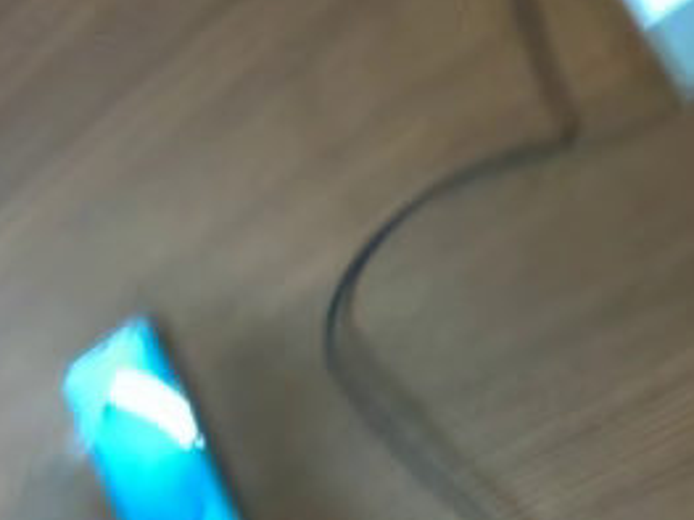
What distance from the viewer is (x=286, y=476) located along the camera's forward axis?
0.440m

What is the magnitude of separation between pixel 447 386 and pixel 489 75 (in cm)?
14.7

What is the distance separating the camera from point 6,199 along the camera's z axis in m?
0.538

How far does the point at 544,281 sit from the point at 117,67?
10.76 inches

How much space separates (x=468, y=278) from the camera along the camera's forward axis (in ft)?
1.316

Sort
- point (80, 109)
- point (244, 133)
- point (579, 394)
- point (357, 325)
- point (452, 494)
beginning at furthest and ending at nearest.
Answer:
point (80, 109), point (244, 133), point (357, 325), point (452, 494), point (579, 394)

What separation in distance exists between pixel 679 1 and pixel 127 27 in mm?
302

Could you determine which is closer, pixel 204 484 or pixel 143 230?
pixel 204 484

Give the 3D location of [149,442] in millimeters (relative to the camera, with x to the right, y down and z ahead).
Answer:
(-106, 99, 472)

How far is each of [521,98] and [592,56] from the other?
3.7 centimetres

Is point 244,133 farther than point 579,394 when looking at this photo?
Yes

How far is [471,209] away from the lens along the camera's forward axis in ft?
1.321

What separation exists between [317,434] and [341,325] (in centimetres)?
5.7

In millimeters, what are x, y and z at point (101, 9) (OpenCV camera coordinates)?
(-135, -139, 512)

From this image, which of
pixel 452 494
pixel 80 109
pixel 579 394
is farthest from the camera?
pixel 80 109

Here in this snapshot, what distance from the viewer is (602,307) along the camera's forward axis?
1.217ft

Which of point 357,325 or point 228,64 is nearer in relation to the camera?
point 357,325

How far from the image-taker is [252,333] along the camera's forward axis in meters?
0.454

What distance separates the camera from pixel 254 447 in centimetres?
45.0

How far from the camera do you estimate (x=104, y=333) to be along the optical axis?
499mm

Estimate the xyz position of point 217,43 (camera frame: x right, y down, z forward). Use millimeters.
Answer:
(-66, -113, 475)

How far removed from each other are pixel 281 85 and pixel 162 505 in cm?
23.1

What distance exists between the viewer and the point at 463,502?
0.396 m
